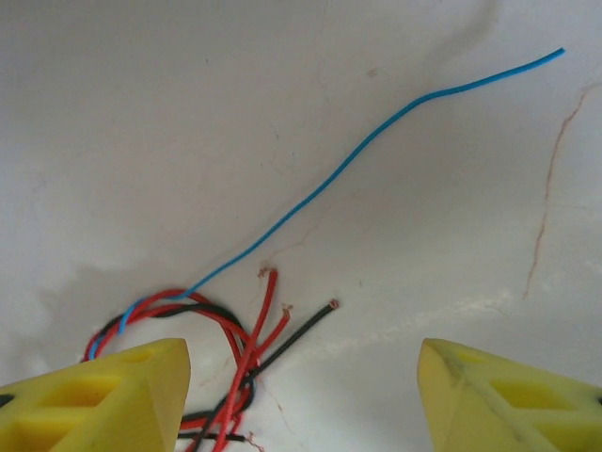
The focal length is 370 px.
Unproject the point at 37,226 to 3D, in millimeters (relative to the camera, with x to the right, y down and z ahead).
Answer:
(-138, 0, 192)

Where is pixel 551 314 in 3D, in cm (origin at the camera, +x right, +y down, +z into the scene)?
(9.3, 3.2, 13.5)

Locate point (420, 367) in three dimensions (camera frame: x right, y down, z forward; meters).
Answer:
(0.031, 0.036, 0.093)

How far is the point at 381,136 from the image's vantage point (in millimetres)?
133

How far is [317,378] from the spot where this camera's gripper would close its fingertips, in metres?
0.085

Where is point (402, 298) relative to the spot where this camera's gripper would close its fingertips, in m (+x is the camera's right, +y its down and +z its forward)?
(0.040, -0.004, 0.055)

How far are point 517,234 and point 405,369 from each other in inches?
2.82

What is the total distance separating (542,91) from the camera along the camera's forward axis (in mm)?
116

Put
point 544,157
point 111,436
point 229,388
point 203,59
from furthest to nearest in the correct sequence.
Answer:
point 229,388 → point 203,59 → point 544,157 → point 111,436

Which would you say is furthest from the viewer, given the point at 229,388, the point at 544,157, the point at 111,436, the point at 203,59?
the point at 229,388

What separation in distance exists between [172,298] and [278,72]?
0.373ft

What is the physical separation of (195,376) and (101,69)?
0.152 m

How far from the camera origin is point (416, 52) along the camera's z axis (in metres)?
0.123

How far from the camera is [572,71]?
0.113 meters

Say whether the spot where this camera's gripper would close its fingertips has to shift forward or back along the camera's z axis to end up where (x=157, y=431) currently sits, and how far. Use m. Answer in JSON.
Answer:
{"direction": "back", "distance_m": 0.017}

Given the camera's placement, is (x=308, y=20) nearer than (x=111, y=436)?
No

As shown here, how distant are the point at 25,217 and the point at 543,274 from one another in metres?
0.241

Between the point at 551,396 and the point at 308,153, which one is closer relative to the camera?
the point at 551,396

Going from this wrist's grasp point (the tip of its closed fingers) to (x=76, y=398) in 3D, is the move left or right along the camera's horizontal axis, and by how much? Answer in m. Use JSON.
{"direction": "left", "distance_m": 0.045}

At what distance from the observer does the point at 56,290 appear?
202 millimetres

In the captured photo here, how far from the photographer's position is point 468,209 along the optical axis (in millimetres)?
132

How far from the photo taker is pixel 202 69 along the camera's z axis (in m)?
0.144

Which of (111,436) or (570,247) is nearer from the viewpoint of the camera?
(111,436)

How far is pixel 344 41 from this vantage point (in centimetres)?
12.8

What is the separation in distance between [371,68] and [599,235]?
0.096 metres

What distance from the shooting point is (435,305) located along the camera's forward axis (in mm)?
146

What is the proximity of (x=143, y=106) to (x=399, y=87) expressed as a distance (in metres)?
0.105
